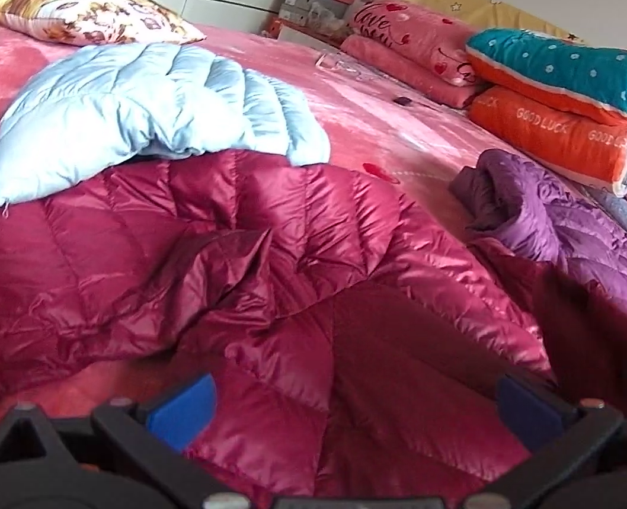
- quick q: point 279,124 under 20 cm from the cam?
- no
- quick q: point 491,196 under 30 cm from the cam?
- no
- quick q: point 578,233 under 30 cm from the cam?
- no
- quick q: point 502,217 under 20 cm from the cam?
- no
